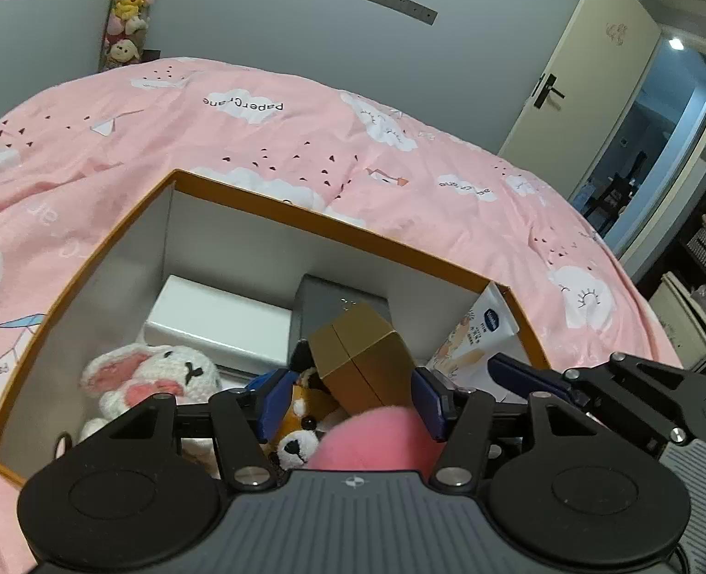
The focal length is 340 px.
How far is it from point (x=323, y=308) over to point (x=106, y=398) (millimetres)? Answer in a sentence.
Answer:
The vector from point (x=323, y=308) to point (x=106, y=398) has a length of 158 millimeters.
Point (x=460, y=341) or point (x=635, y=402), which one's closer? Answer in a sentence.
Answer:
In this photo, of point (x=635, y=402) and point (x=460, y=341), the one closer to the camera is point (x=635, y=402).
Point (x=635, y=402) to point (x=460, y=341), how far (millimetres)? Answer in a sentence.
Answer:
Between point (x=635, y=402) and point (x=460, y=341), the distance is 192 millimeters.
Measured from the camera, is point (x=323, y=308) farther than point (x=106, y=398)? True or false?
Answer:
true
